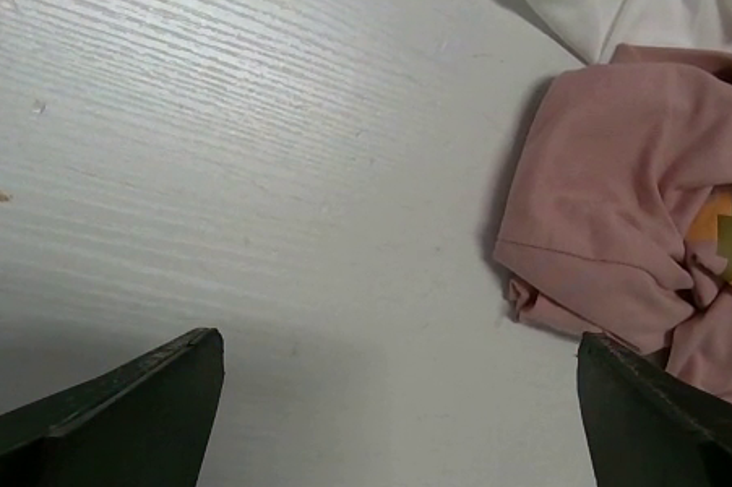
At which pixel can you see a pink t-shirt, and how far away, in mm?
(641, 185), 286 millimeters

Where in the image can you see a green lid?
No green lid in view, so I can't say.

